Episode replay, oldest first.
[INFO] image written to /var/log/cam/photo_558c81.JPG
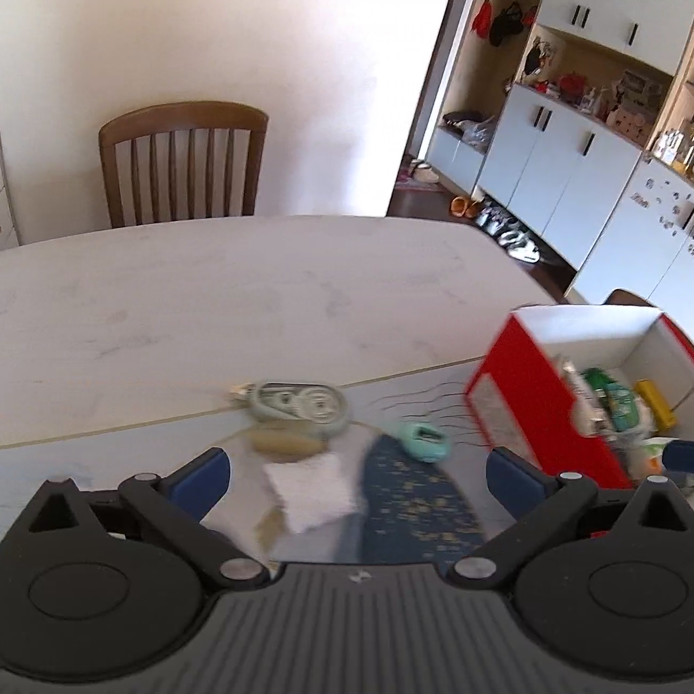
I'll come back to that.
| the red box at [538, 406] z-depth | 27.8 centimetres |
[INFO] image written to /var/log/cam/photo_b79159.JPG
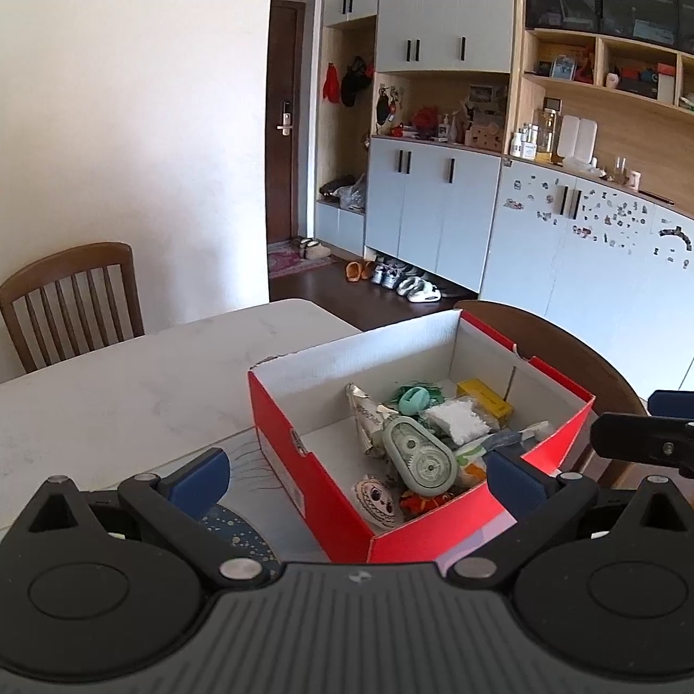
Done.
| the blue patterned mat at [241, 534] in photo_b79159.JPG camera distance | 32.8 centimetres |
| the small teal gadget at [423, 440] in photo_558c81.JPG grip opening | 3.1 centimetres |
